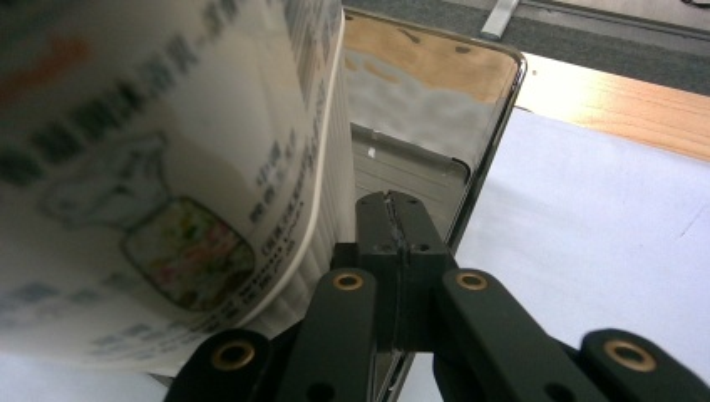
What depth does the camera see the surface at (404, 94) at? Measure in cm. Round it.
19 cm
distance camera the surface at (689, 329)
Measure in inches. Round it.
6 in
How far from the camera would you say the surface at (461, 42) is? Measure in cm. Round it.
15 cm
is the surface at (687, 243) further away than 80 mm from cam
Yes
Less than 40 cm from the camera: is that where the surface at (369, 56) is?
Yes
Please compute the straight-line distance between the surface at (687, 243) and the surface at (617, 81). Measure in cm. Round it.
14 cm
